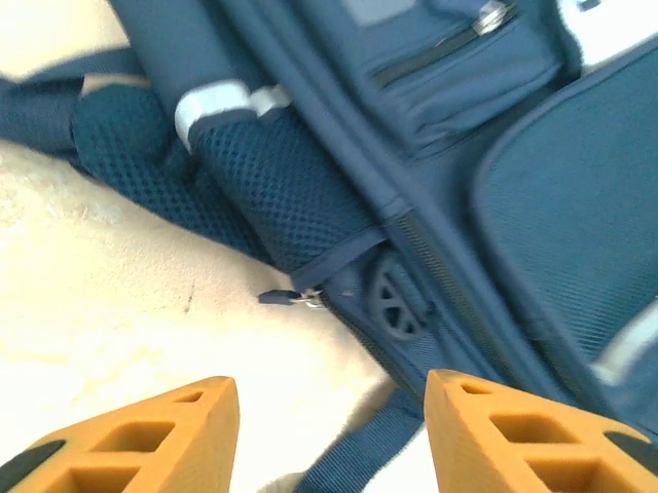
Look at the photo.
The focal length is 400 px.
Q1. For someone being photographed and looking back at this camera, is the backpack located at <433, 159> on their left or right?
A1. left

Q2. Which image direction, right or left, takes a centred tool toward the backpack located at <433, 159>?
A2. right

